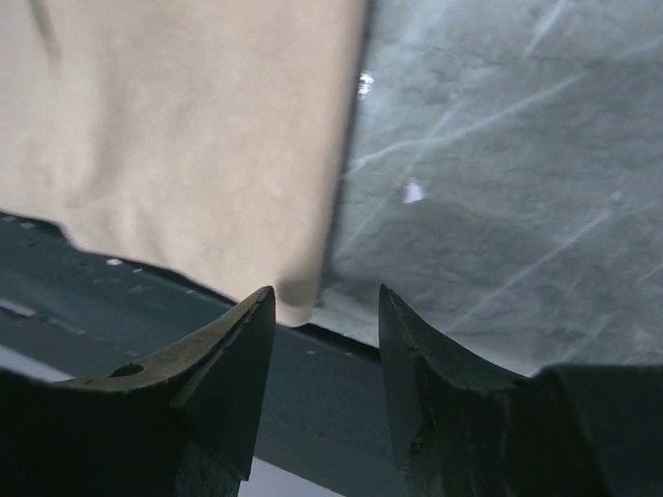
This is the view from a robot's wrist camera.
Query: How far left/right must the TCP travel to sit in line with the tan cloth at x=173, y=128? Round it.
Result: My estimate is 0.05 m left.
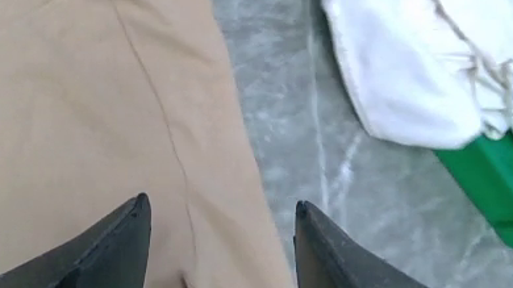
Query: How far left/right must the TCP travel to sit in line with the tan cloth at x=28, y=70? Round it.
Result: My estimate is 0.13 m left.
